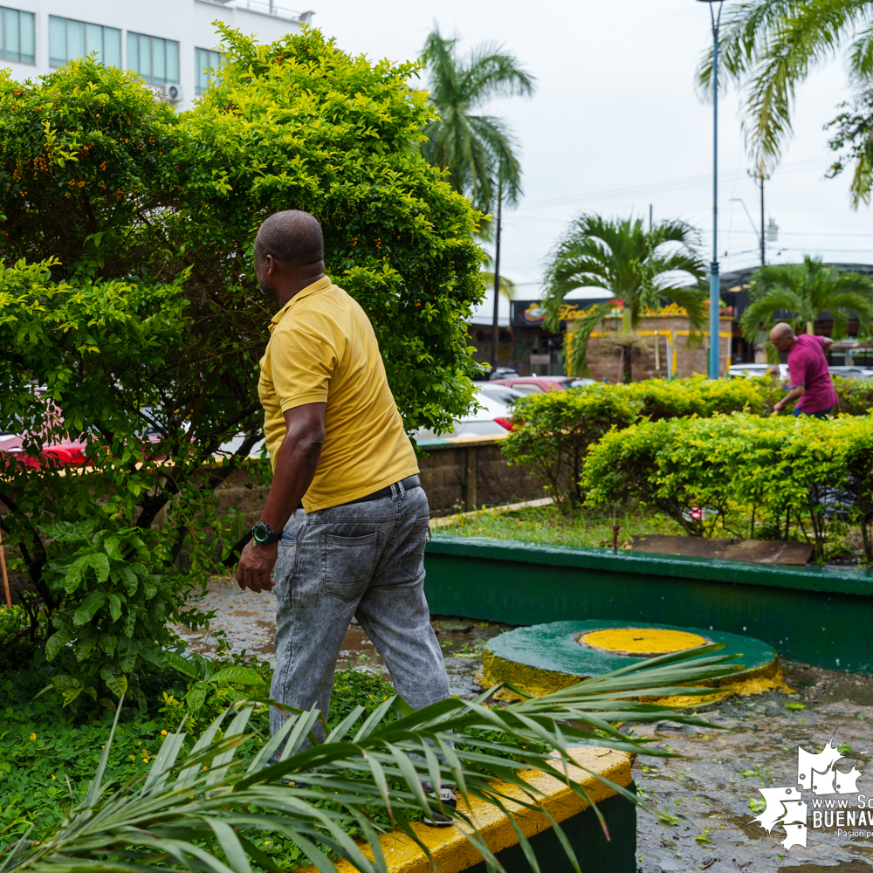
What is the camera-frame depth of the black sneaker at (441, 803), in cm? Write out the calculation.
Edge pixels: (442, 784), (442, 827)
Actual size across the line of sight ≈ 12.2 cm
Apparent size = 827 - 784 = 43 px
Focal length ≈ 1060 px
Distance from the camera = focal length * actual size / apparent size = 1060 * 12.2 / 43 = 300.7 cm
